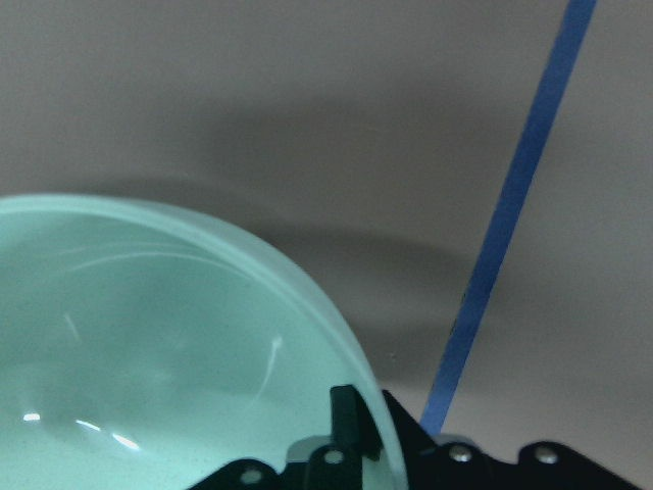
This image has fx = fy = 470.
* **camera-to-point at (12, 343) distance:** 17.3cm
* **the point at (460, 316) distance to camera:** 18.2cm
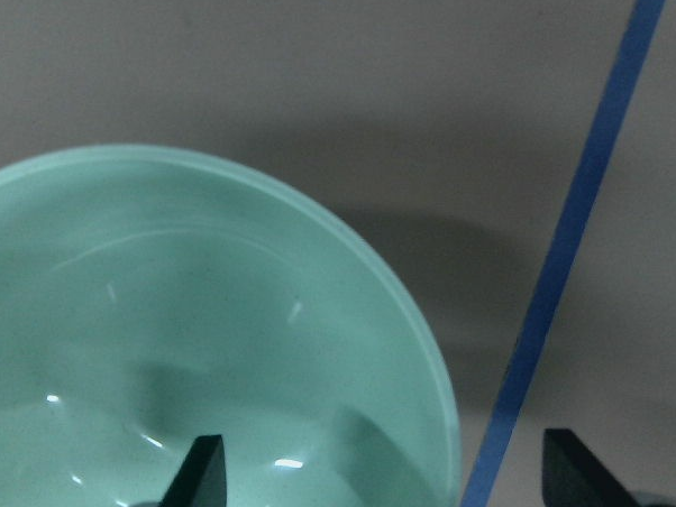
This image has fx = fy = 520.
* **camera-to-point at (425, 138) distance:** 17.7cm
* **the point at (274, 27) distance to camera:** 17.3cm
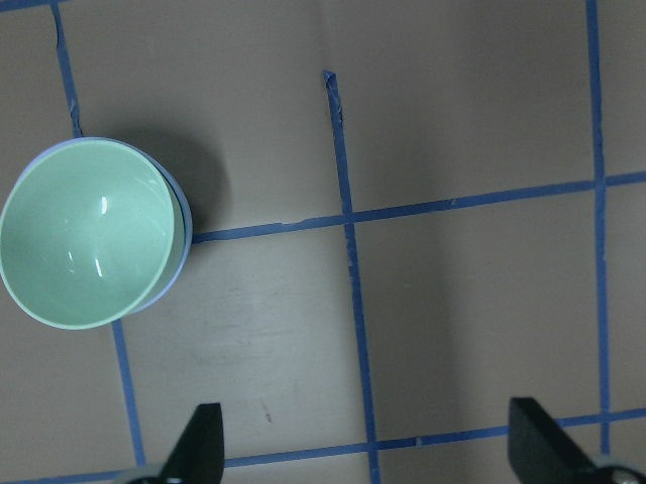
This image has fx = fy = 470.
* **camera-to-point at (1, 264) distance:** 36.7cm
* **the point at (176, 247) distance to camera:** 37.1cm
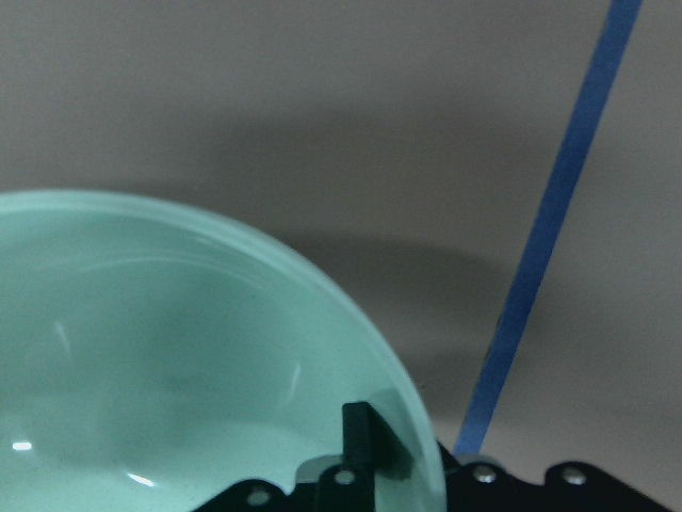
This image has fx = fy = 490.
* **camera-to-point at (192, 437) distance:** 18.1cm
* **the point at (616, 228) distance to camera:** 16.8cm
